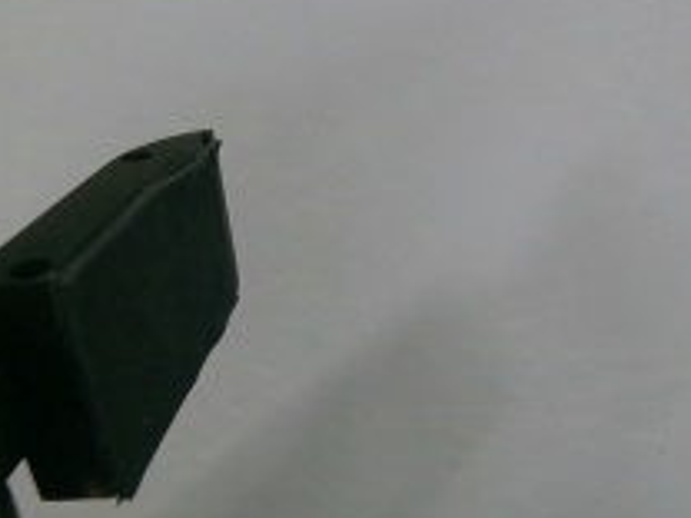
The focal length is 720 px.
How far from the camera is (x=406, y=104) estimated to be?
166mm

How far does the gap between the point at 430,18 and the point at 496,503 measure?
11.5 centimetres

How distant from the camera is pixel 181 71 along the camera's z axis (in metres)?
0.18

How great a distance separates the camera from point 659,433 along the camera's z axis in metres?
0.13

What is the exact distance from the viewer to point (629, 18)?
0.17 meters

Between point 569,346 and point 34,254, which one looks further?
point 569,346

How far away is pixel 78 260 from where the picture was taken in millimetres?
73

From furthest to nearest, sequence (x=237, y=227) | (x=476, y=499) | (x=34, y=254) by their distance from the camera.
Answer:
1. (x=237, y=227)
2. (x=476, y=499)
3. (x=34, y=254)

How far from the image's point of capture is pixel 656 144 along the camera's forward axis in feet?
0.51

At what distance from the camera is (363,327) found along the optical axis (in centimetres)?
14.4

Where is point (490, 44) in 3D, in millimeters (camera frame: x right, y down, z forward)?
(35, -52, 172)

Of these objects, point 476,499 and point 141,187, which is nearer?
point 141,187

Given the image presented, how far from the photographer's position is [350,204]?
0.16 meters

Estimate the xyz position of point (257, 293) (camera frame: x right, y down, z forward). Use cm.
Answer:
(-1.7, 0.7, 14.8)

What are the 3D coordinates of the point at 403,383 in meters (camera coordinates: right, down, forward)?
(0.011, 0.024, 0.138)

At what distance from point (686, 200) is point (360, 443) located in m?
0.09

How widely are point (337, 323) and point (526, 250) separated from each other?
0.137ft

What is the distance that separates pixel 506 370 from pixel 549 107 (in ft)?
0.21

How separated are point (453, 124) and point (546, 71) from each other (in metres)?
0.03

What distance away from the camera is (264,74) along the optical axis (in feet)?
0.57

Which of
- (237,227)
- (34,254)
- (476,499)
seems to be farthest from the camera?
(237,227)

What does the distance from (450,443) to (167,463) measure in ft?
0.16
